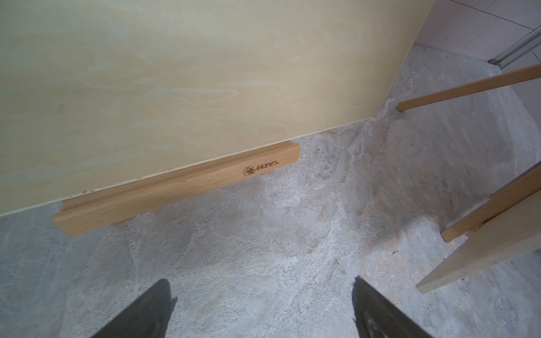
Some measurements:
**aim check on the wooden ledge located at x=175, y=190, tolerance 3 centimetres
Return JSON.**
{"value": false}

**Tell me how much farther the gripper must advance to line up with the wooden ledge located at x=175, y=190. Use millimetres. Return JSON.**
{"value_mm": 65}

